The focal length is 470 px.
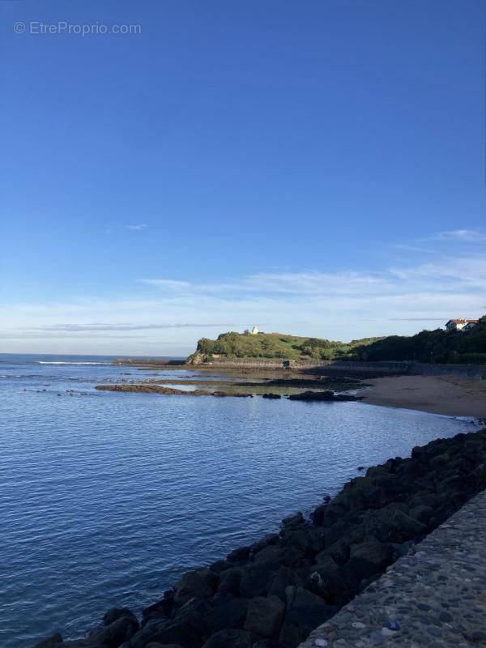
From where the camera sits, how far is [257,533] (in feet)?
46.5

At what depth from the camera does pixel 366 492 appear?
1595 cm

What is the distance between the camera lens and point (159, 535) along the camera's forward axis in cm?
1377

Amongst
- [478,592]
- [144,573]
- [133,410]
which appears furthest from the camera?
[133,410]

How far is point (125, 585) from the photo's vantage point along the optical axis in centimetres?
1104

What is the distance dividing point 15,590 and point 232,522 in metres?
6.55

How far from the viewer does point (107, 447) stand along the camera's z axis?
26.6m

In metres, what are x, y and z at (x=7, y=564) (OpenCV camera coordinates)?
(-5.96, 6.11, 11.80)

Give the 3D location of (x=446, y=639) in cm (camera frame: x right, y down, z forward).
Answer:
(265, 410, 605)

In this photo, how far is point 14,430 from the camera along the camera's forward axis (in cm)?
3203

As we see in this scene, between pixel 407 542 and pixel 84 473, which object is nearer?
pixel 407 542

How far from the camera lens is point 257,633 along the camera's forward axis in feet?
24.5

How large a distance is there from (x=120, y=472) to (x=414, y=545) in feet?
47.1

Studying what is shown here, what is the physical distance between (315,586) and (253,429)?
26.2 m

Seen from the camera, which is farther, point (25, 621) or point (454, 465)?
point (454, 465)

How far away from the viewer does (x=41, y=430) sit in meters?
32.3

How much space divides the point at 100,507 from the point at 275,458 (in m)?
10.6

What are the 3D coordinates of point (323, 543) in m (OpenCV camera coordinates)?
(2.09, 5.70, 12.07)

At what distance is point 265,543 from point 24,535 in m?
7.08

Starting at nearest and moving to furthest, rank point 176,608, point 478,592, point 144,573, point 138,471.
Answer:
point 478,592, point 176,608, point 144,573, point 138,471

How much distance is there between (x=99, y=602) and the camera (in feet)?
33.8

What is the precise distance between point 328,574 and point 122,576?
5459 millimetres

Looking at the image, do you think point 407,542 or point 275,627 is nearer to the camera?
point 275,627
